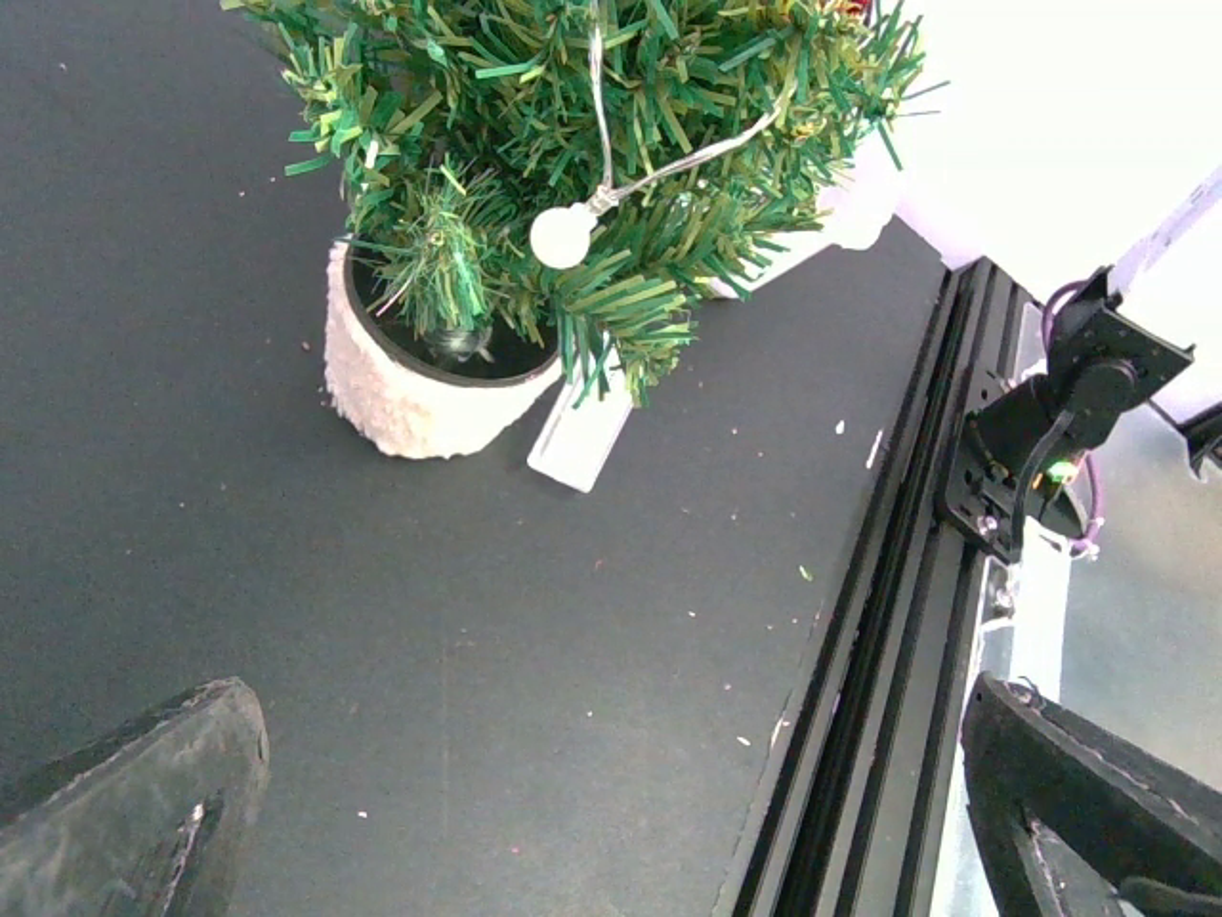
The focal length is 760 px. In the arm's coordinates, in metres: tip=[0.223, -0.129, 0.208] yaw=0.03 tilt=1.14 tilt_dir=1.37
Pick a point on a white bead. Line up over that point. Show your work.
White bead: at (562, 235)
Spot straight below the gripper: (343, 900)
Gap right in the image ≈ -0.004 m
Gap up in the image ≈ 0.131 m
Image right, in the arm's axes = (cos(yaw), sin(yaw)) = (cos(0.03), sin(0.03)) = (1.000, 0.030)
Image up, in the arm's axes = (-sin(yaw), cos(yaw)) = (-0.030, 1.000)
Move = gap right * image right + gap up * image up = -0.004 * (1.000, 0.030) + 0.131 * (-0.030, 1.000) = (-0.008, 0.131) m
New position = tip + move = (0.223, -0.129) + (-0.008, 0.131) = (0.215, 0.002) m
Distance to move = sqrt((-0.008)^2 + 0.131^2) = 0.131 m
Already lined up (within 0.02 m)? 0.131 >= 0.02, so no
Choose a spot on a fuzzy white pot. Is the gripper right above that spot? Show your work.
Fuzzy white pot: at (413, 392)
Spot straight below the gripper: (343, 900)
Gap right in the image ≈ -0.020 m (as if seen from straight overhead; perspective puts the point's pixel right of the landing spot)
Gap up in the image ≈ 0.158 m
Image right, in the arm's axes = (cos(yaw), sin(yaw)) = (cos(0.03), sin(0.03)) = (1.000, 0.030)
Image up, in the arm's axes = (-sin(yaw), cos(yaw)) = (-0.030, 1.000)
Move = gap right * image right + gap up * image up = -0.020 * (1.000, 0.030) + 0.158 * (-0.030, 1.000) = (-0.025, 0.157) m
New position = tip + move = (0.223, -0.129) + (-0.025, 0.157) = (0.198, 0.028) m
Distance to move = sqrt((-0.025)^2 + 0.157^2) = 0.159 m
Lined up (within 0.02 m)? 0.159 >= 0.02, so no
